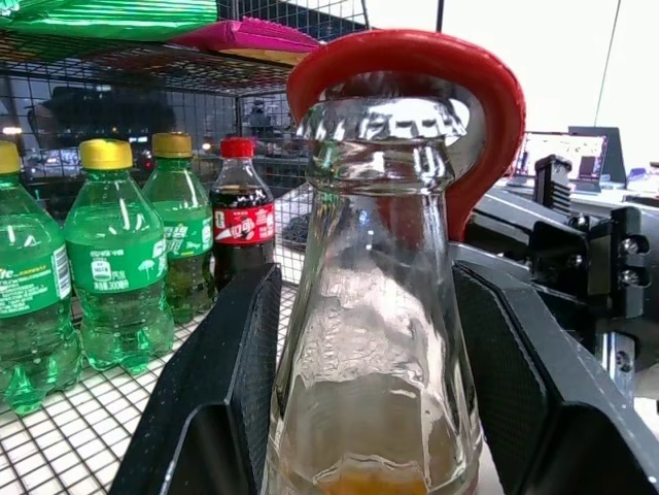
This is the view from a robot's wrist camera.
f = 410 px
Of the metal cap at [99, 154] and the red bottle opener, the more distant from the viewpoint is the metal cap.
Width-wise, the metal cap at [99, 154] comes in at 0.019 metres.
